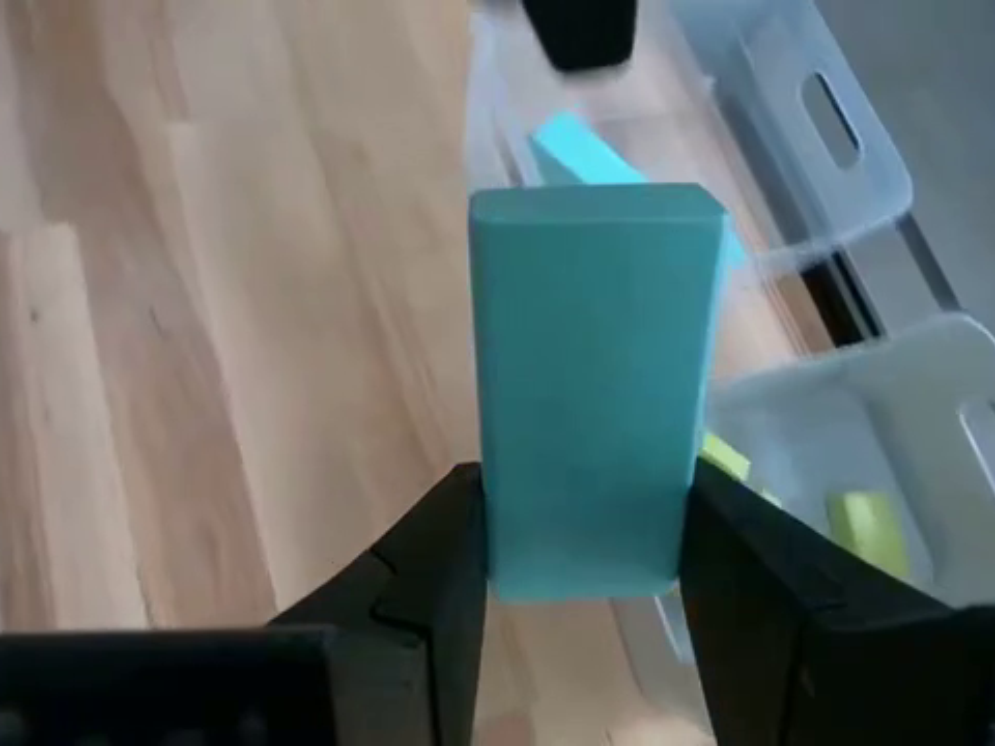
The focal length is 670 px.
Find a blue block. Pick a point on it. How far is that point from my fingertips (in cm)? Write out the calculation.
Where the fingertips would meet: pixel (578, 489), depth ≈ 10.9 cm
Blue block: pixel (593, 384), depth ≈ 8.5 cm
Forward = object depth - fingertip depth = 8.5 - 10.9 = -2.4 cm
Right of the fingertips ≈ 0.0 cm
Down from the fingertips ≈ -1.7 cm
Straight-line distance = sqrt(forward^2 + right^2 + down^2) = sqrt((-2.4)^2 + 0.0^2 + (-1.7)^2) = 2.9 cm
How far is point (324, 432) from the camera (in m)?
0.286
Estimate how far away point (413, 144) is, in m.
0.348
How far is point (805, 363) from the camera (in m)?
0.306
